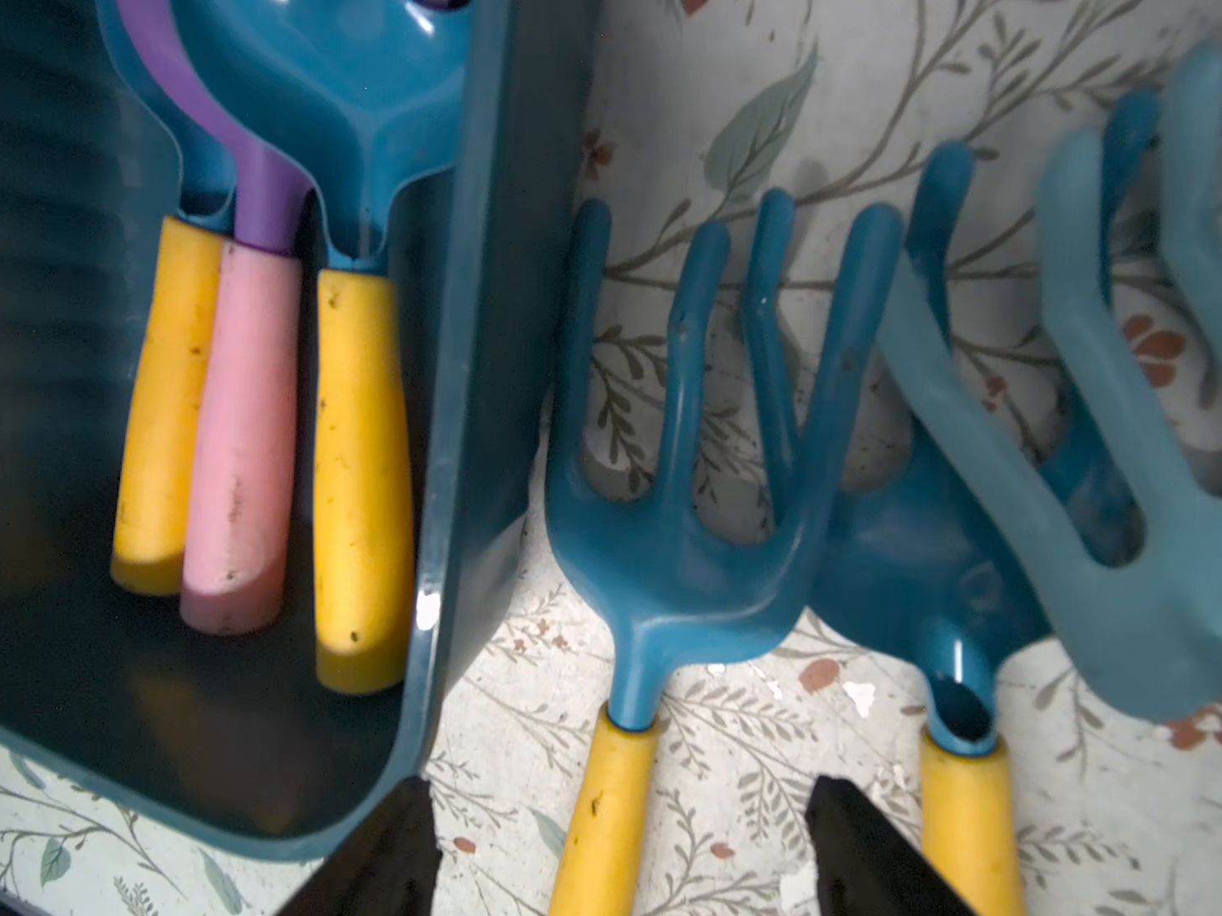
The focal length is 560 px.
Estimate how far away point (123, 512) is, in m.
0.16
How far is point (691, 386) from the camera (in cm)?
12.5
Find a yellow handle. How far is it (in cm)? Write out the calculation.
Location: (597, 881)
Endpoints: (563, 851), (639, 866)
Span in the image = √((639 - 563)² + (866 - 851)²) = 77 px
Real span ≈ 2.2 cm
Distance = focal length · real span / span in the image = 560 · 2.2 / 77 = 16.0 cm
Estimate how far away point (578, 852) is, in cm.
15.3
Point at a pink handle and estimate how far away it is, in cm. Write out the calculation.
Location: (236, 545)
Endpoints: (228, 633), (264, 252)
Span in the image = √((264 - 228)² + (633 - 252)²) = 383 px
Real span ≈ 9.8 cm
Distance = focal length · real span / span in the image = 560 · 9.8 / 383 = 14.3 cm
